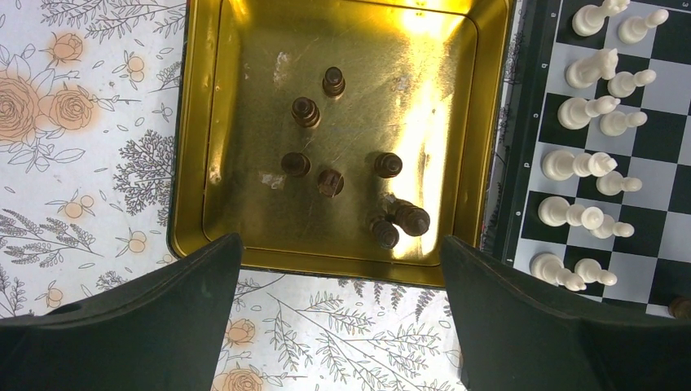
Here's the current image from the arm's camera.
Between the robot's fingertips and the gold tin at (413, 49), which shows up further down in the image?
The robot's fingertips.
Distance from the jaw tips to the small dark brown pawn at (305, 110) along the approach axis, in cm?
8.1 cm.
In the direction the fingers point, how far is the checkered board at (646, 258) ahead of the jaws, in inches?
1.4 in.
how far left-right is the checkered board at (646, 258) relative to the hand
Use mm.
Right by 201 mm.
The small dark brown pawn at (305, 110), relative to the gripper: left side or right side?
Left.
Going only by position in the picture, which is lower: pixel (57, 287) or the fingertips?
Pixel (57, 287).
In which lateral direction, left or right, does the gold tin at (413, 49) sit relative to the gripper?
Right.
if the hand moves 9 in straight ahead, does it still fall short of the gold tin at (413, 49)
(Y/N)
N.
